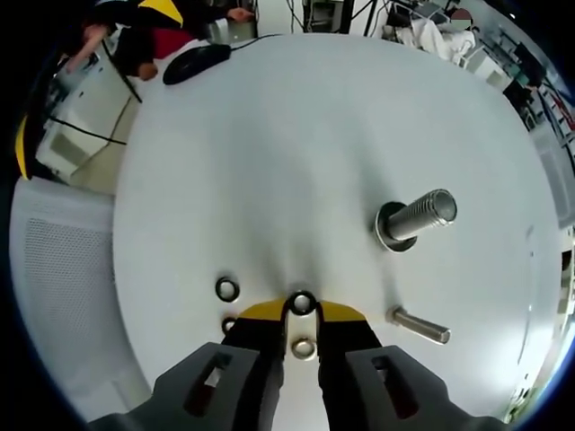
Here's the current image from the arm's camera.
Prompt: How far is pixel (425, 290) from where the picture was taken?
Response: 4.7 in.

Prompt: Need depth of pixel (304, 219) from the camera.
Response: 5.3 in.

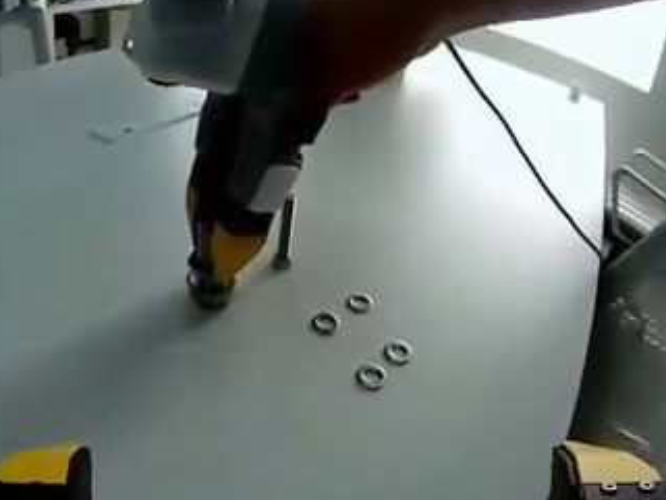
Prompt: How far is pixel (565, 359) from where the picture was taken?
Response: 12.2 in.

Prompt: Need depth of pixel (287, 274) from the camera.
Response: 13.3 in.

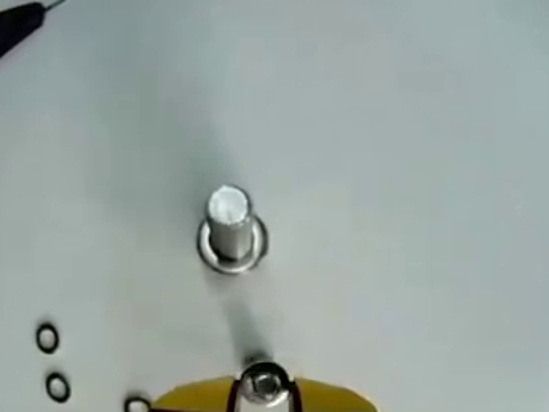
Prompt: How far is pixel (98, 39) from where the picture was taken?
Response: 9.4 in.

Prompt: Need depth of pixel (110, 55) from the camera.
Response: 9.1 in.

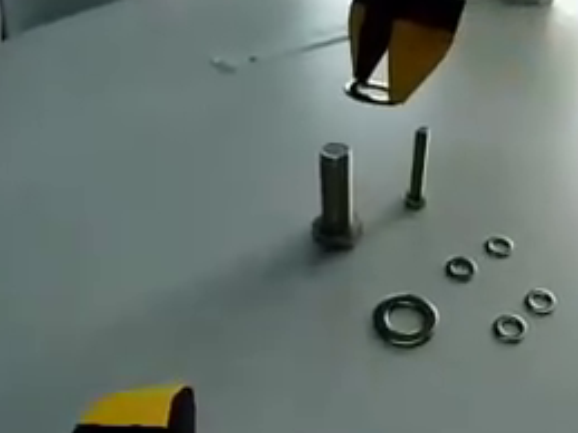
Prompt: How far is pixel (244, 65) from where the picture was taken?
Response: 22.3 in.

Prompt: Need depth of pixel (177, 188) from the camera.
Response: 14.5 in.

